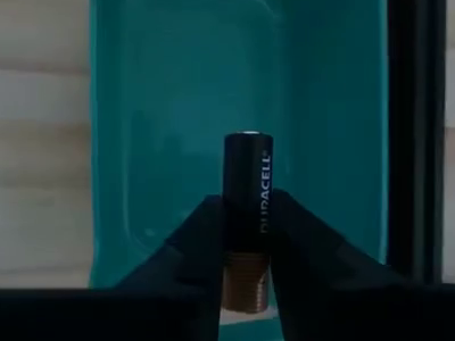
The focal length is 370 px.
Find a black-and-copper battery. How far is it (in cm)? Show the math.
Pixel: (249, 146)
Edge pixels: (243, 311), (249, 132)
Apparent span = √((249 − 243)² + (311 − 132)²) = 179 px
Actual span ≈ 4.4 cm
Distance = focal length × actual span / apparent span = 370 × 4.4 / 179 = 9.1 cm
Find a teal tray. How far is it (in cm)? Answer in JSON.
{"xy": [239, 34], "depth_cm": 17.9}
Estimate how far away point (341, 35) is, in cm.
15.3
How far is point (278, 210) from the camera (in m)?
0.091
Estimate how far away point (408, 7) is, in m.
0.193
